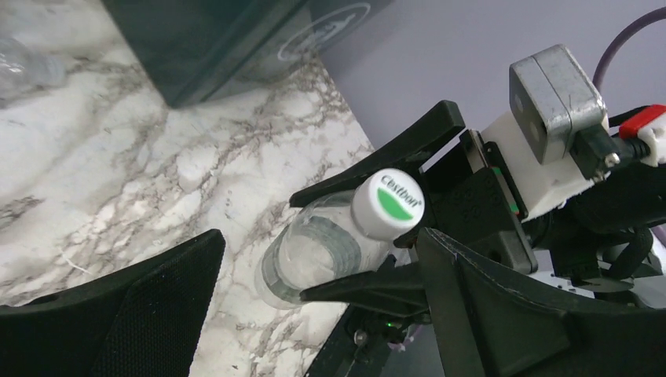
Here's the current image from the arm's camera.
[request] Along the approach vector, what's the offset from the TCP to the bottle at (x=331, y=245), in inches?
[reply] 0.7 inches
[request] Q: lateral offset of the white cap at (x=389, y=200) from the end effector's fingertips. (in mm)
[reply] Right by 33 millimeters
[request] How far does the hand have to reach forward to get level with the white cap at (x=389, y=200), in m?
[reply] 0.019 meters
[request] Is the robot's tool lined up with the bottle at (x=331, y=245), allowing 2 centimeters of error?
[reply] No
